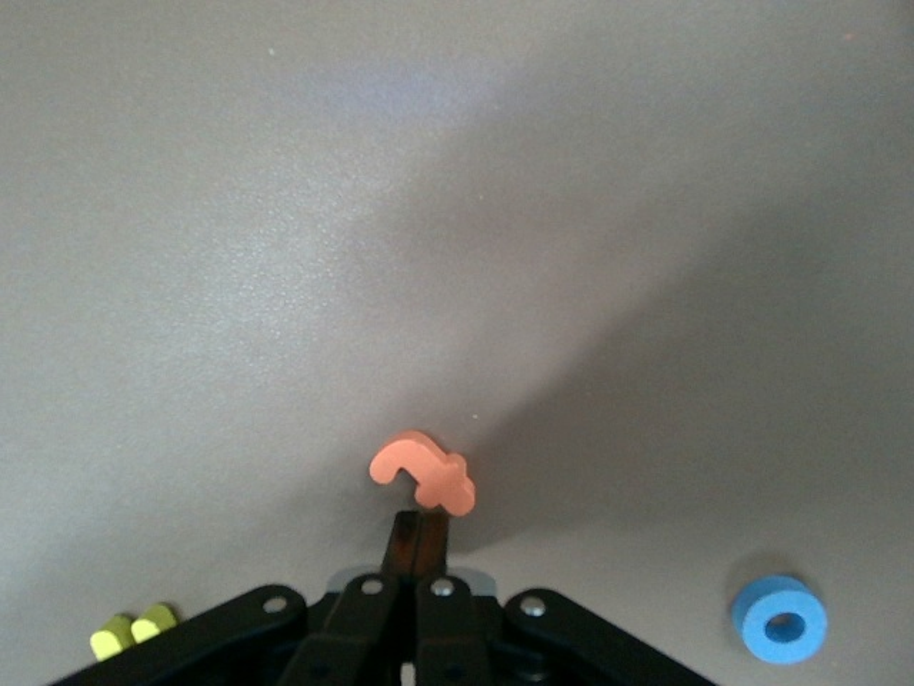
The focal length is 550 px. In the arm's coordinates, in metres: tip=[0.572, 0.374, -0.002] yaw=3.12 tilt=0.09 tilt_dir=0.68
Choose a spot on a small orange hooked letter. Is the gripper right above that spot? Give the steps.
Small orange hooked letter: at (423, 476)
Going straight down, the gripper lands at: (425, 540)
Offset right in the image ≈ 0.000 m
Offset up in the image ≈ 0.024 m
Image right, in the arm's axes = (cos(yaw), sin(yaw)) = (cos(3.12), sin(3.12)) = (-1.000, 0.022)
Image up, in the arm's axes = (-sin(yaw), cos(yaw)) = (-0.022, -1.000)
Move = offset right × image right + offset up × image up = 0.000 × (-1.000, 0.022) + 0.024 × (-0.022, -1.000) = (-0.001, -0.024) m
Goal = tip + move = (0.572, 0.374) + (-0.001, -0.024) = (0.571, 0.350) m
Length of the move = √((-0.001)² + (-0.024)²) = 0.024 m
Lined up (within 0.02 m)? 0.024 ≥ 0.02, so no
